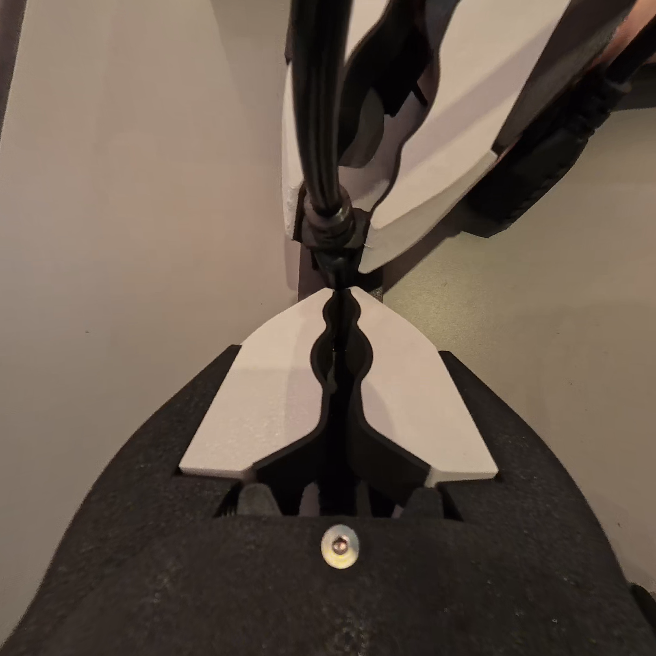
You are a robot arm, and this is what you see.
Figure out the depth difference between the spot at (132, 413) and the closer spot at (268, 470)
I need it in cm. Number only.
10.6

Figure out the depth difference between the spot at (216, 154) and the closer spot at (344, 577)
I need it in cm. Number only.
13.8

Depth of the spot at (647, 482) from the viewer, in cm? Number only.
14.7

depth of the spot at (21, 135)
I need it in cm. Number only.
19.7

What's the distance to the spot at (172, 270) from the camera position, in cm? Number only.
18.0

